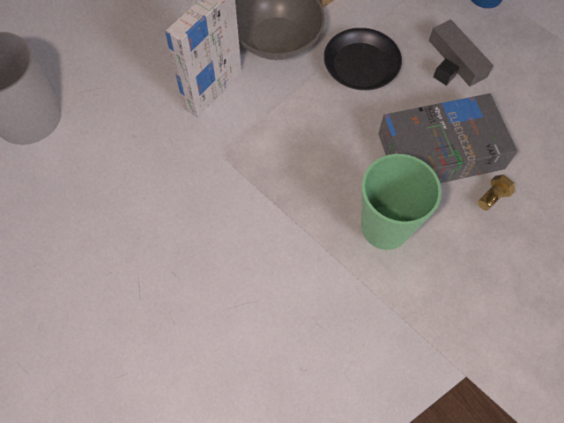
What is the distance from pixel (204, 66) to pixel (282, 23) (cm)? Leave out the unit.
17.1

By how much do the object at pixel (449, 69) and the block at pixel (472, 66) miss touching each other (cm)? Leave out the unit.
0.6

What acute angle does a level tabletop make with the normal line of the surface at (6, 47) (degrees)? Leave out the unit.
0

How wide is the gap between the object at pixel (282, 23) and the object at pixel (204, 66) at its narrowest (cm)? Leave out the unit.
1.2

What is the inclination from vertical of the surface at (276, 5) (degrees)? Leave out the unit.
44

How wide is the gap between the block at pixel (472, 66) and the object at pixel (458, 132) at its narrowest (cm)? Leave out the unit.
4.1

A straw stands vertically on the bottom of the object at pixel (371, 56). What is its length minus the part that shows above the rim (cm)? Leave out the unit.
1.3

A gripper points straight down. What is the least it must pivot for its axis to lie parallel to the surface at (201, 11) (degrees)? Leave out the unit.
90

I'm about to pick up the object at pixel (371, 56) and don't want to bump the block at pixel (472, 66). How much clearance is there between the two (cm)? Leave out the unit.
5.2

